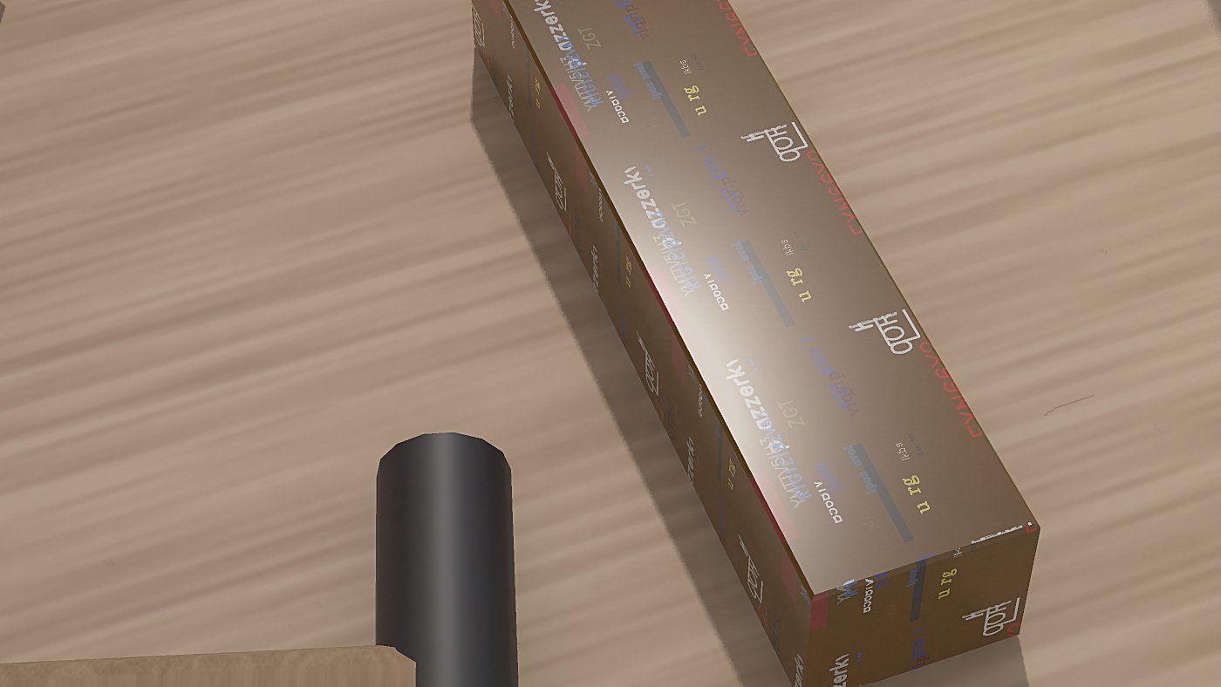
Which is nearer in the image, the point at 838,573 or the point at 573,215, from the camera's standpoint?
the point at 838,573

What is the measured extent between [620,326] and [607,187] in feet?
0.111

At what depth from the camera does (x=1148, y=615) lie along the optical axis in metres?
0.519

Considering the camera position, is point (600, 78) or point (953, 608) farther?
point (600, 78)

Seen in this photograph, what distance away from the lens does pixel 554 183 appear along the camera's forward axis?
583 mm

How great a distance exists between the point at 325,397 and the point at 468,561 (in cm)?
7.3

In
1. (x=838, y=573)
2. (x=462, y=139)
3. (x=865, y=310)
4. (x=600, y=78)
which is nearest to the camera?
(x=838, y=573)

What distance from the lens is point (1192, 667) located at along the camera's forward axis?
51.1 centimetres

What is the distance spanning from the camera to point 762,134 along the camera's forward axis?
55.2cm

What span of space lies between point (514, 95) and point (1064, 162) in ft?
0.413

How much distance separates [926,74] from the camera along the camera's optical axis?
61.6 cm

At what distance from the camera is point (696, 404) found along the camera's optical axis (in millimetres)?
517

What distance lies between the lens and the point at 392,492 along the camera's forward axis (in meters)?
0.511

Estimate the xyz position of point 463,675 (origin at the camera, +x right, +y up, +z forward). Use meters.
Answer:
(-0.027, -0.061, 0.480)

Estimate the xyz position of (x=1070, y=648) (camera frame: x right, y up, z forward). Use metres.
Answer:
(0.090, -0.060, 0.514)

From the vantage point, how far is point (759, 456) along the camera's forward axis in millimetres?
498

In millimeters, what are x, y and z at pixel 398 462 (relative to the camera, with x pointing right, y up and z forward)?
(-42, -23, 515)

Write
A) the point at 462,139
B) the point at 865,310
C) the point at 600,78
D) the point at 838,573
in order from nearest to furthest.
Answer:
the point at 838,573
the point at 865,310
the point at 600,78
the point at 462,139

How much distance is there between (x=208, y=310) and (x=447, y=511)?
0.316 feet

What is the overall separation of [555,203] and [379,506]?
0.103 m

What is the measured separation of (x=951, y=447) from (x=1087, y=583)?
1.91 inches

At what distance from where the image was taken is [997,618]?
1.664ft

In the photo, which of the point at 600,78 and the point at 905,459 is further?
the point at 600,78
